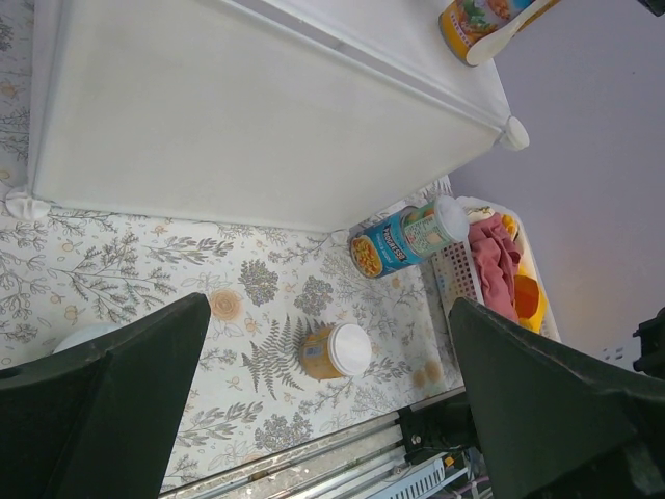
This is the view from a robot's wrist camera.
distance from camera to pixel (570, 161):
32.0 inches.
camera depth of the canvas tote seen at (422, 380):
Not found.
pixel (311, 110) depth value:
12.9 inches.
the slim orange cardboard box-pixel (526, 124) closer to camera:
Can't see any slim orange cardboard box.
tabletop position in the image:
(156, 260)
